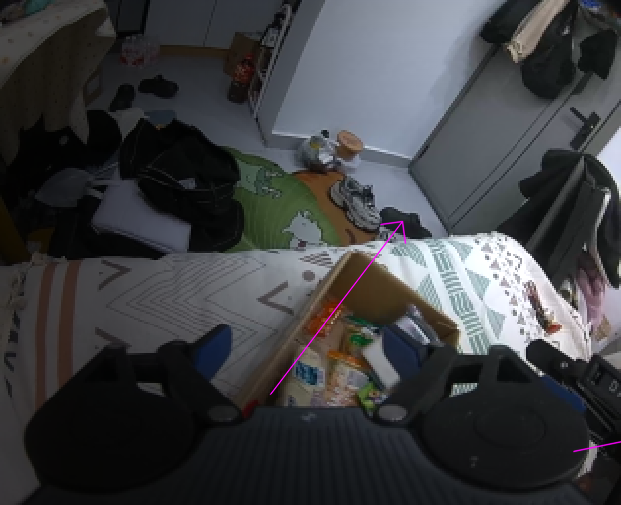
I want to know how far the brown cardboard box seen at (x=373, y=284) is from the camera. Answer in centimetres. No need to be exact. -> Close to 30 cm.
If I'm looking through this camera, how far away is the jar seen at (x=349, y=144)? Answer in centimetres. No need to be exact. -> About 122 cm from the camera.
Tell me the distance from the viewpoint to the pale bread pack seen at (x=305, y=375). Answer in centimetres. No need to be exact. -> Depth: 25 cm.
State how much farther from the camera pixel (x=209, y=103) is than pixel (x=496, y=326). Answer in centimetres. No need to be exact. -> Pixel (x=209, y=103) is 86 cm farther back.
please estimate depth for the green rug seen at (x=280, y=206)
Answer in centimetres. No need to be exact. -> That's 105 cm.
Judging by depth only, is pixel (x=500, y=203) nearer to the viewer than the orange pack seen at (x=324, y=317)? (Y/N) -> N
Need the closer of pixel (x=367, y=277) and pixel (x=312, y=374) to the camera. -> Pixel (x=312, y=374) is closer to the camera.
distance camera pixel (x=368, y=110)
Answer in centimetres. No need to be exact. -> Pixel (x=368, y=110) sits about 123 cm away.
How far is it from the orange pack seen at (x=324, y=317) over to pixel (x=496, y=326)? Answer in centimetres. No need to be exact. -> 36 cm
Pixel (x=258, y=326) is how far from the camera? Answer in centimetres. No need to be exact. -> Close to 30 cm.
